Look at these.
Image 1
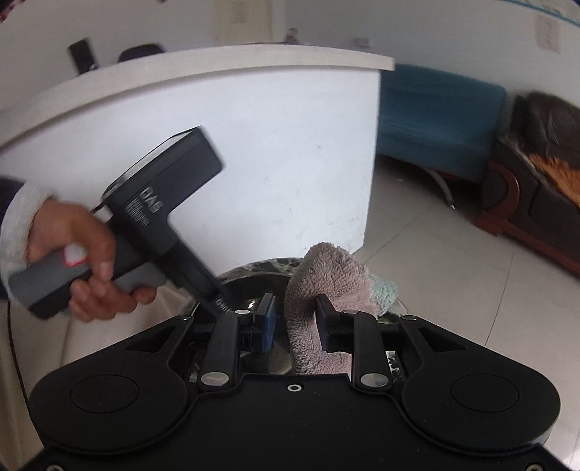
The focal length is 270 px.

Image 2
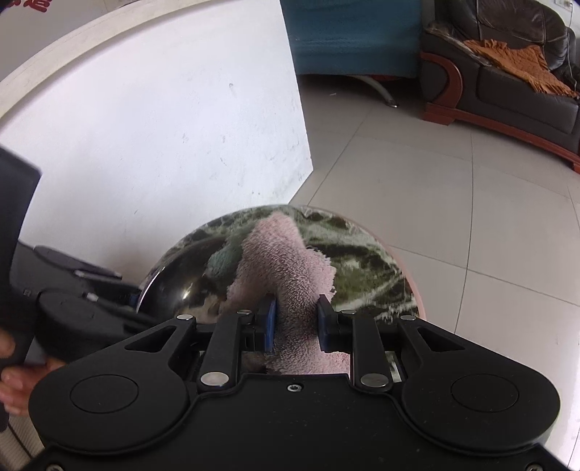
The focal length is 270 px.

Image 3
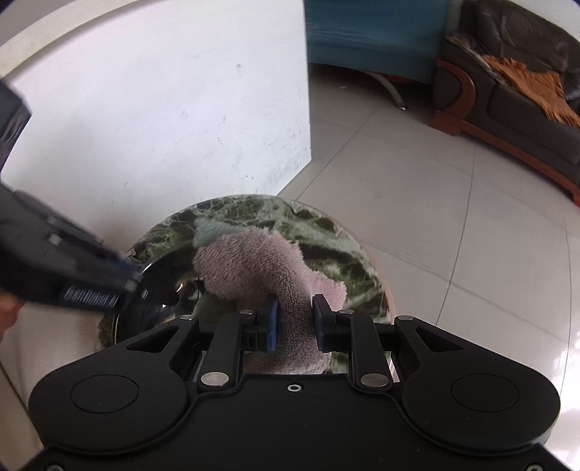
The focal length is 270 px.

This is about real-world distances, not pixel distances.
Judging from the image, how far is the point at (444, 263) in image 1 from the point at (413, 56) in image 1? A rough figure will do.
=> Around 193 centimetres.
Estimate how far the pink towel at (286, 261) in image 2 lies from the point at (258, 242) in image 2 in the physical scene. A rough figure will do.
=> It comes to 2 centimetres.
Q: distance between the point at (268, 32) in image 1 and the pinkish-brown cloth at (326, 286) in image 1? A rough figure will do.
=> Approximately 373 centimetres.
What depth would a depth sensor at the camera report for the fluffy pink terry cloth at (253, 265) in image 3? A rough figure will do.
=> About 15 centimetres.
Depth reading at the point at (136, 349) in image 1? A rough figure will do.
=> I'd say 7 centimetres.
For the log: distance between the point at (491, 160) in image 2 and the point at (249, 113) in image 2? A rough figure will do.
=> Around 113 centimetres, point to point.
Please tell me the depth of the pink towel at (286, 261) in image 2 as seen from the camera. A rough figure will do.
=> 14 centimetres from the camera.
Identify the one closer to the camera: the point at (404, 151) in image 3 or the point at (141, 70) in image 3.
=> It looks like the point at (141, 70) in image 3 is nearer.
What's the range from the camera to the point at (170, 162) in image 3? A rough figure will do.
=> Roughly 53 centimetres from the viewpoint.
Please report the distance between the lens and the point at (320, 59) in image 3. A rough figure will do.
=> Depth: 143 centimetres.
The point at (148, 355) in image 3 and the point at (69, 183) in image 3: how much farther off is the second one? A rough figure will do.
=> Close to 28 centimetres.
